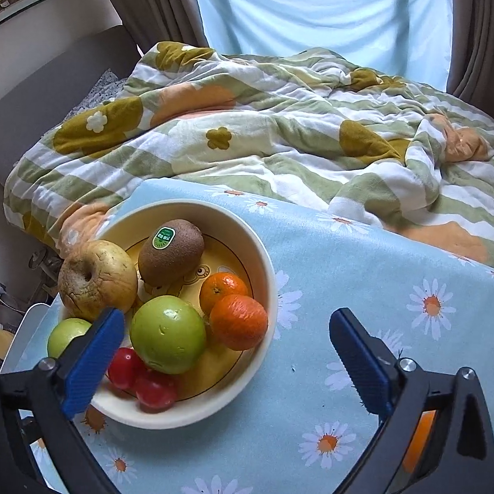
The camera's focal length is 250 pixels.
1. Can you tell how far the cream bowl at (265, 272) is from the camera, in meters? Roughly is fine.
0.18 meters
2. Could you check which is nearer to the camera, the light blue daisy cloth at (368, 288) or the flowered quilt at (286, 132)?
The light blue daisy cloth
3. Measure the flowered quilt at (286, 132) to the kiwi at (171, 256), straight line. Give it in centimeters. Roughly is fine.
49 centimeters
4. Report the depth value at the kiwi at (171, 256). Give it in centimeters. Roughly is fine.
20 centimeters
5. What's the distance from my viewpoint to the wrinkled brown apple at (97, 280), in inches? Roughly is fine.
7 inches
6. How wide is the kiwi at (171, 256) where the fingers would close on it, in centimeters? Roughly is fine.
4 centimeters
